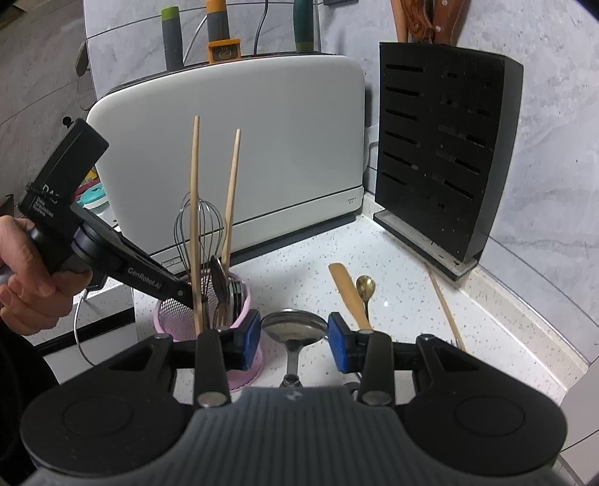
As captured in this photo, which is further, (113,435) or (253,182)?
(253,182)

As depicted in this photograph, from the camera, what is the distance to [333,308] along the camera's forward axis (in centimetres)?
33.8

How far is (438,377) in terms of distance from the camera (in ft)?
0.199

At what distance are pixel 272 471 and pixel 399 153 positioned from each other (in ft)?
1.120

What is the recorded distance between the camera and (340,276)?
0.375m

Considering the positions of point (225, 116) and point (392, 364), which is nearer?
point (392, 364)

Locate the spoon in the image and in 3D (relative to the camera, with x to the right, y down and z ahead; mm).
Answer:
(294, 329), at (-1, 40, 139)

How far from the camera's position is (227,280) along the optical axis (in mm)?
244

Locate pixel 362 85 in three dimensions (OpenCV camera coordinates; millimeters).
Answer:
(96, -241, 347)

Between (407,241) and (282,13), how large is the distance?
0.435 meters

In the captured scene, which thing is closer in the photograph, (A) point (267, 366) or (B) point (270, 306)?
(A) point (267, 366)

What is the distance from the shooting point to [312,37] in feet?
1.060

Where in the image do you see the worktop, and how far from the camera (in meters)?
[411, 299], 0.337 meters

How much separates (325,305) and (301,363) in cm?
8.6

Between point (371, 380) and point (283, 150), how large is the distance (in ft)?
1.112

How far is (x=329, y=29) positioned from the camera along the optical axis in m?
0.378

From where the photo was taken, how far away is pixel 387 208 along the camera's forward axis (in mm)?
371

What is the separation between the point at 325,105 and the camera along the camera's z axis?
0.344 m

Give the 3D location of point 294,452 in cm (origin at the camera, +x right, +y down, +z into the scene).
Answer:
(0.0, 3.6, 4.0)
